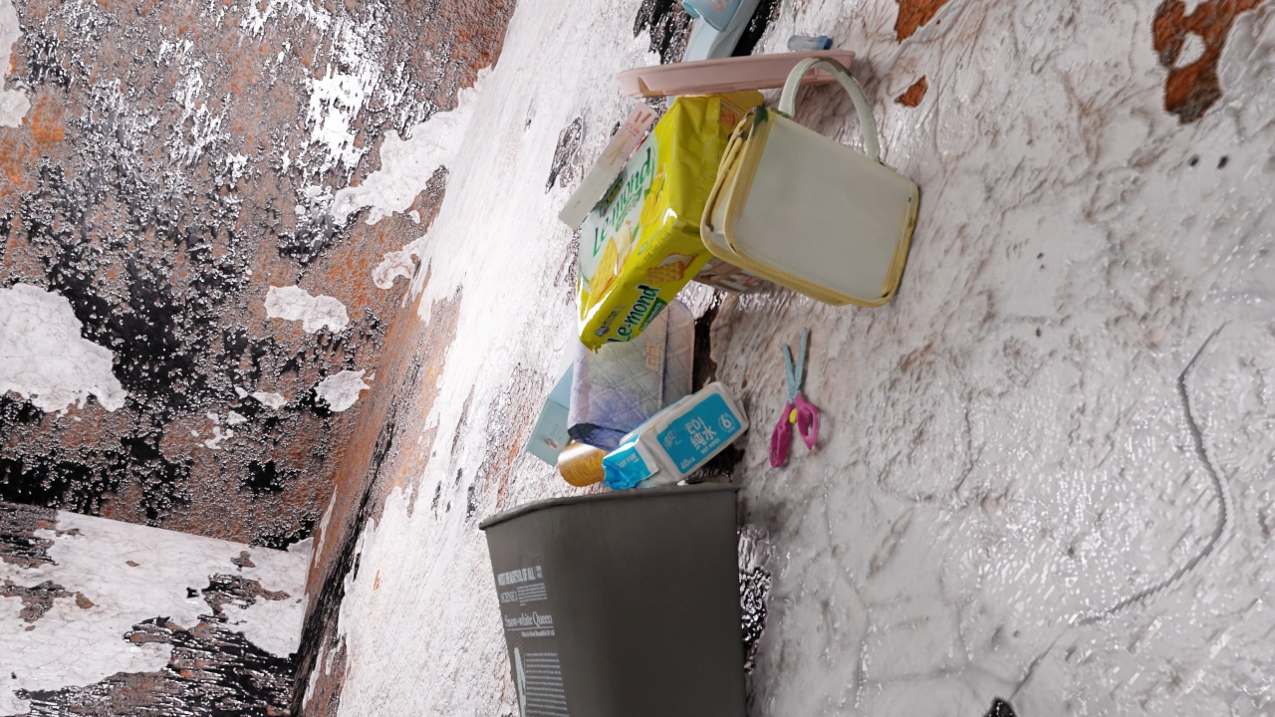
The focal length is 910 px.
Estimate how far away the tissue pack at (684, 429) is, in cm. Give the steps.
Endpoints: (606, 486), (732, 394)
Real size ≈ 15.1 cm
Size in the image = sqrt((732 - 606)^2 + (486 - 394)^2) = 156 px
Distance from the camera = focal length * real size / size in the image = 910 * 15.1 / 156 = 88.1 cm
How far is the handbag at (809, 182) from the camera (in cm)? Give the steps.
Endpoints: (842, 66), (761, 279)
Real size ≈ 18.2 cm
Size in the image = sqrt((842 - 761)^2 + (279 - 66)^2) = 228 px
Distance from the camera = focal length * real size / size in the image = 910 * 18.2 / 228 = 72.6 cm
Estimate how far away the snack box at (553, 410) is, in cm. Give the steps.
Endpoints: (572, 366), (534, 456)
Real size ≈ 12.6 cm
Size in the image = sqrt((572 - 534)^2 + (456 - 366)^2) = 98 px
Distance from the camera = focal length * real size / size in the image = 910 * 12.6 / 98 = 117.0 cm
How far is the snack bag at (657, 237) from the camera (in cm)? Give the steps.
Endpoints: (736, 118), (579, 332)
Real size ≈ 25.8 cm
Size in the image = sqrt((736 - 579)^2 + (332 - 118)^2) = 265 px
Distance from the camera = focal length * real size / size in the image = 910 * 25.8 / 265 = 88.6 cm
